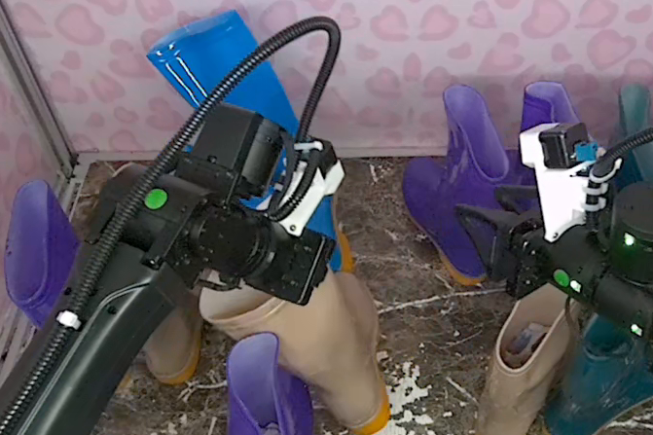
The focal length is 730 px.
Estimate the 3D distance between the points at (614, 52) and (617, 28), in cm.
4.3
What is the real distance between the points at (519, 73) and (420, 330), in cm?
43.9
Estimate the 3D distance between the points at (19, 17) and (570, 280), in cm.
90.1
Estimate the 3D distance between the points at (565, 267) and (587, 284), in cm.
2.2
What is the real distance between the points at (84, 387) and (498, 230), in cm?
33.8
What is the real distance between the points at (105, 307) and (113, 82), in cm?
79.2
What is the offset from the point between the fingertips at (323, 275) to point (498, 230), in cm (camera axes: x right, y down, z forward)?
15.5, -4.9, -13.1
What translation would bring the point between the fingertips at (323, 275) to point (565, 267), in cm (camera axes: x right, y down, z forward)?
20.8, -1.9, -14.5
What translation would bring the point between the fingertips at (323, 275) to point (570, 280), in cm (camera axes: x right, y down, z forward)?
21.1, -0.8, -14.8
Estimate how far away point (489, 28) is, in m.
1.089
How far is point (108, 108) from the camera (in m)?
1.197
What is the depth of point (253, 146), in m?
0.567
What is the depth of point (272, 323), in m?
0.699
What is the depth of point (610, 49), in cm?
111.6
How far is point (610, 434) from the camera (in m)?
0.918
